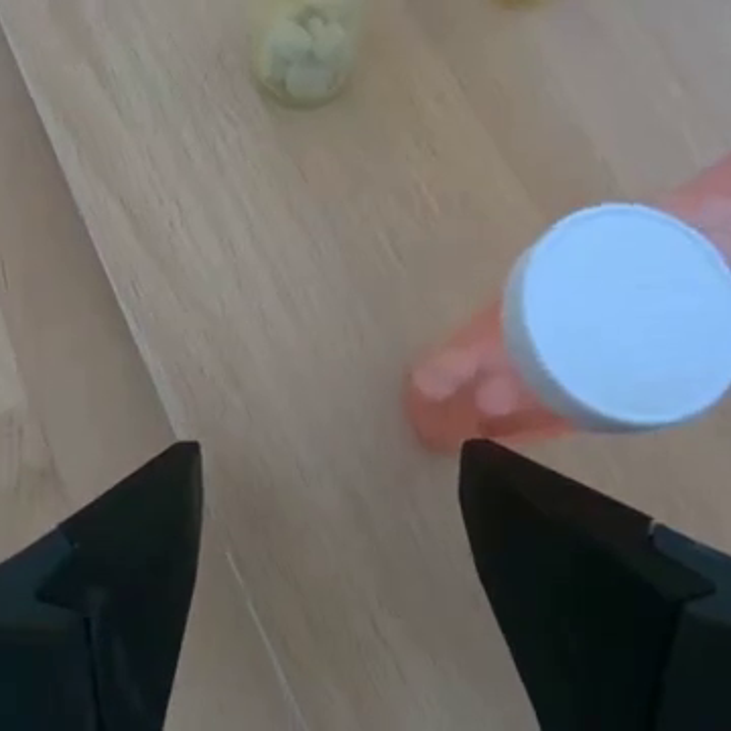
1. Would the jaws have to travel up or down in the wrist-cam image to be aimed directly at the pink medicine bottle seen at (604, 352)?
Up
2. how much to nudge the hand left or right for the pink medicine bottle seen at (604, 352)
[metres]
0.024 meters right
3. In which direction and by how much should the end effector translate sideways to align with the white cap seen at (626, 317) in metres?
0.027 meters right
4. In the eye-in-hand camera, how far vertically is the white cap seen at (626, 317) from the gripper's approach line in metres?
0.036 meters up
